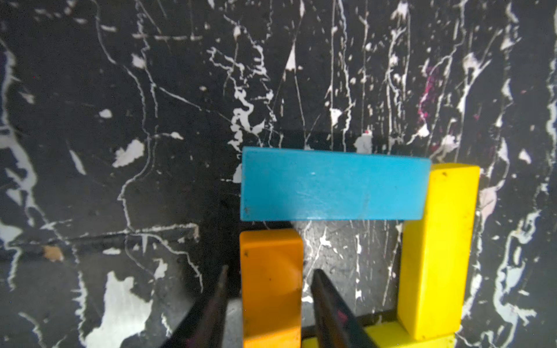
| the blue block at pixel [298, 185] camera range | 0.082 metres |
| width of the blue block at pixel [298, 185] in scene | 0.028 metres |
